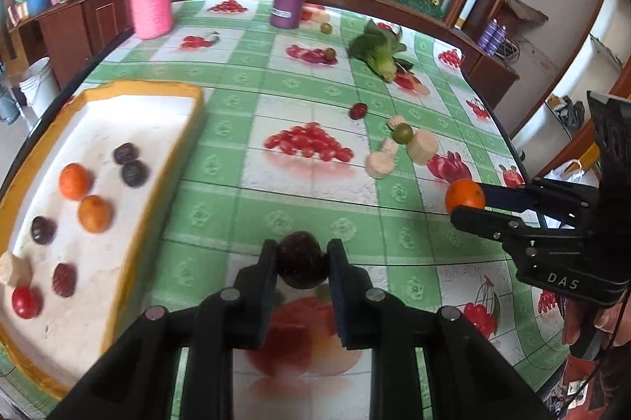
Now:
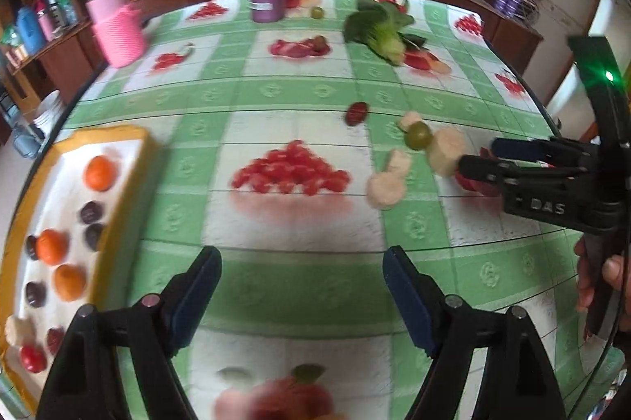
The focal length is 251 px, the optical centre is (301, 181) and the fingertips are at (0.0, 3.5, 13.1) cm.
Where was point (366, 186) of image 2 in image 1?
[365, 161]
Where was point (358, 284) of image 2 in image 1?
[361, 226]
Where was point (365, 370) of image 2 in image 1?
[370, 292]
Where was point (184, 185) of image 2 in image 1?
[221, 141]
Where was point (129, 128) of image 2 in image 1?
[180, 85]
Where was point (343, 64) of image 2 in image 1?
[347, 74]
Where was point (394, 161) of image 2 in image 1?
[387, 145]
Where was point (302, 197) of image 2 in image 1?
[319, 161]
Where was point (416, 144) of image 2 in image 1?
[400, 139]
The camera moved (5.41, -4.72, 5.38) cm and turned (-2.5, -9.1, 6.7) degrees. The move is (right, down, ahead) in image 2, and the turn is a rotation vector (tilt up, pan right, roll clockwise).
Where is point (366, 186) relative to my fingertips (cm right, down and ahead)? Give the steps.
Same point in image 1: (365, 161)
Lens distortion: small
Corrected for the turn = (365, 161) rotated by (2.5, 9.1, -6.7) degrees = (406, 138)
Shift in y = 138 - 186 = -48 px
Pixels from centre = 138 - 181 = -43 px
Depth = (focal length · move down - pixels from centre · move ahead) / shift = (251 · (-4.72) - (-43) · 5.38) / (-48) = (-1184.72 - (-231.34)) / (-48) = -953.38 / (-48) = 19.9 cm
Right of the camera ≈ 5.3 cm
Down from the camera ≈ 0.4 cm
Offset = (right, down, depth) - fingertips = (5.3, 0.4, 19.9) - (0.0, 3.5, 13.1) = (5.3, -3.1, 6.8) cm
Between the fingers? no
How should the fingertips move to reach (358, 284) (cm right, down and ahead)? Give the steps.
Same point in image 1: (361, 226)
Lens distortion: too large to triangulate
Depth ≈ 15.7 cm
Right of the camera ≈ 3.9 cm
Down from the camera ≈ 7.0 cm
Offset = (right, down, depth) - fingertips = (3.9, 7.0, 15.7) - (0.0, 3.5, 13.1) = (3.9, 3.5, 2.6) cm
Between the fingers? no
